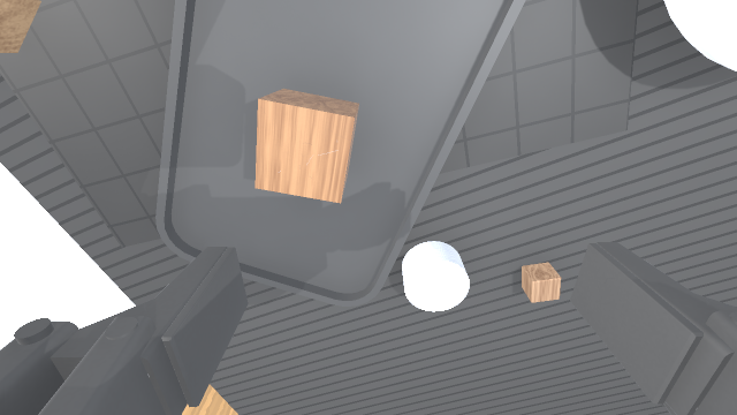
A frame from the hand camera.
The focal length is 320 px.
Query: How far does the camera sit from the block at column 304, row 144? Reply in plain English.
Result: 16cm.
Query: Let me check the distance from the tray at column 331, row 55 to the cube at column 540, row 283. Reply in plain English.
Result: My estimate is 20cm.
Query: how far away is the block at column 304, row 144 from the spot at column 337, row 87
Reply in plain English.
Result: Straight line: 5cm.
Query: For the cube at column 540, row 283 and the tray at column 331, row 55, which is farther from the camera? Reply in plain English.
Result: The cube is the farther one.
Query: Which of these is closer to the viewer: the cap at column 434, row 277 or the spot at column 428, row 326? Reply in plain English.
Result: Should be the cap at column 434, row 277.
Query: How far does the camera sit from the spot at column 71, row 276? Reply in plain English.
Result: Somewhere near 105cm.
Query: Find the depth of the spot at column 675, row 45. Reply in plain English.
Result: Close to 18cm.
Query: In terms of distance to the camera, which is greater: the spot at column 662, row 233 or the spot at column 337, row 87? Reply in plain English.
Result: The spot at column 662, row 233.
